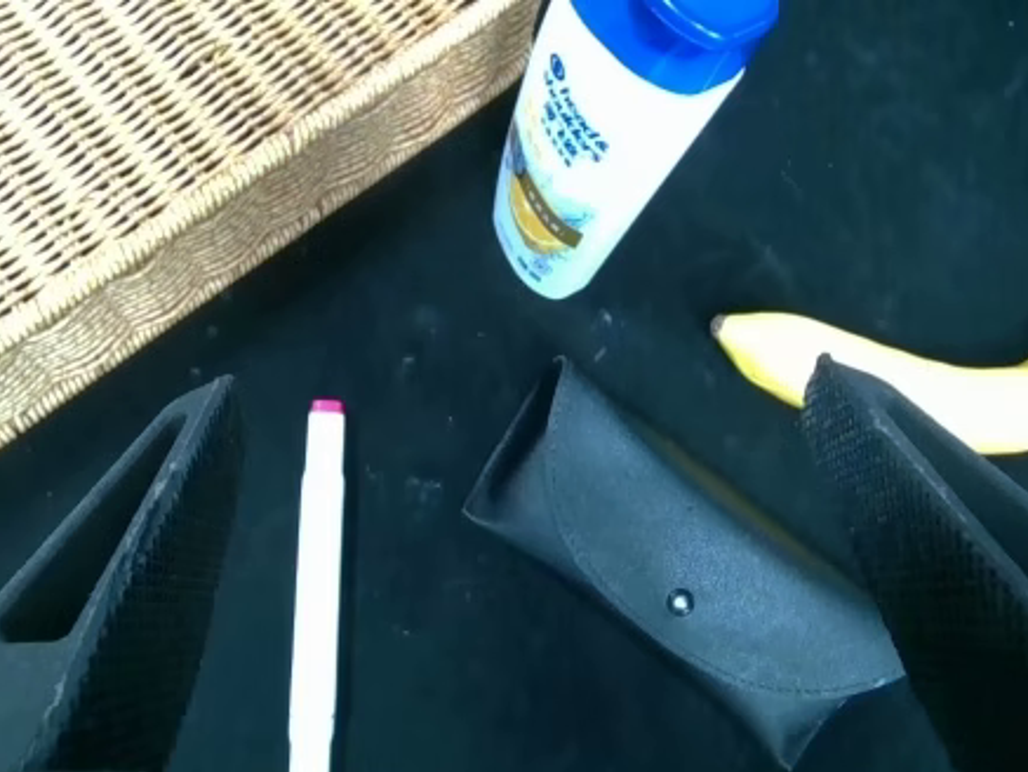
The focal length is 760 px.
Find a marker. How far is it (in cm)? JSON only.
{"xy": [314, 606], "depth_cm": 28.1}
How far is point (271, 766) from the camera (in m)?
0.276
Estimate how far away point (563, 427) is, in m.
0.275
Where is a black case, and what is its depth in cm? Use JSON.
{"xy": [702, 566], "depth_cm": 27.1}
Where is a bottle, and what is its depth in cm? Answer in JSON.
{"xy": [608, 130], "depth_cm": 20.5}
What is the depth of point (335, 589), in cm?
28.2
